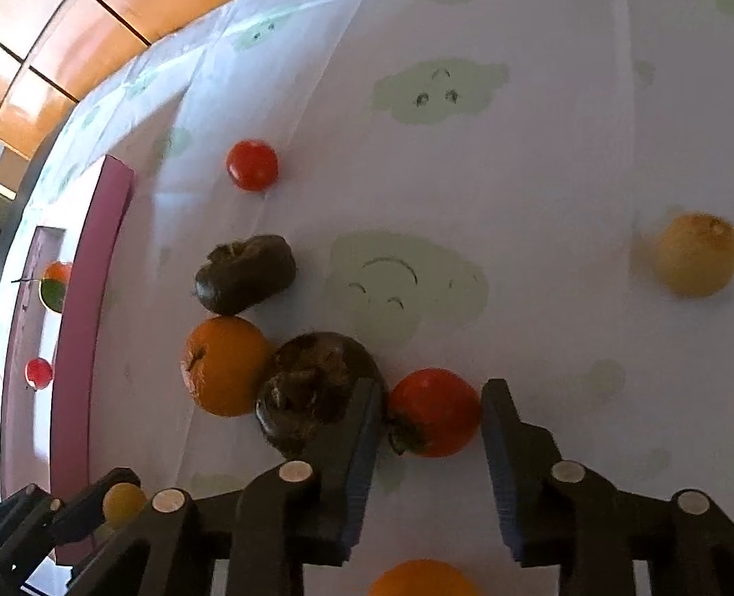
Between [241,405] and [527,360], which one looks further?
[241,405]

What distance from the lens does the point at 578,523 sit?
2.33 inches

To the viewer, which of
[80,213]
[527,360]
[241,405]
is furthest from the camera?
[80,213]

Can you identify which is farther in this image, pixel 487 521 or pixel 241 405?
pixel 241 405

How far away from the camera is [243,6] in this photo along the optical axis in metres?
0.325

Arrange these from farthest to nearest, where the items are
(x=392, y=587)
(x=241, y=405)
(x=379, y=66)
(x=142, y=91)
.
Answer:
(x=142, y=91)
(x=379, y=66)
(x=241, y=405)
(x=392, y=587)

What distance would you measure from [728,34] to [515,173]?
13.5 cm

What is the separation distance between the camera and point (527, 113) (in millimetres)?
152

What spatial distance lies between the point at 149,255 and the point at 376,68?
0.176 meters

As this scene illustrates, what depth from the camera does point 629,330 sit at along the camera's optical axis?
11.2 centimetres

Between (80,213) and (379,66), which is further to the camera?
(80,213)

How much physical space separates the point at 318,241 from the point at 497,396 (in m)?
0.107

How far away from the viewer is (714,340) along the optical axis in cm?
9.7

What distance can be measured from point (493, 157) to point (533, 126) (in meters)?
0.022

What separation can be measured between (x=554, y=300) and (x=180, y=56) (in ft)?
1.387

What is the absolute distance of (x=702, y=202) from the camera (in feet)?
0.357

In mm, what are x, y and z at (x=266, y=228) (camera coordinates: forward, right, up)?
(198, -49, 33)

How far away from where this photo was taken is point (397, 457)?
13.6 centimetres

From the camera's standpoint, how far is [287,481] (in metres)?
0.078

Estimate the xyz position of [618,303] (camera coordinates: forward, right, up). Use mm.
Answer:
(117, 78, -2)

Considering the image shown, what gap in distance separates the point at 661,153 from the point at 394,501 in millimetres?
156

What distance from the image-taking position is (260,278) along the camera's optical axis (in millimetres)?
155

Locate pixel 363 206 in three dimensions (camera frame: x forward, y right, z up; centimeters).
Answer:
(17.6, -0.2, 3.8)
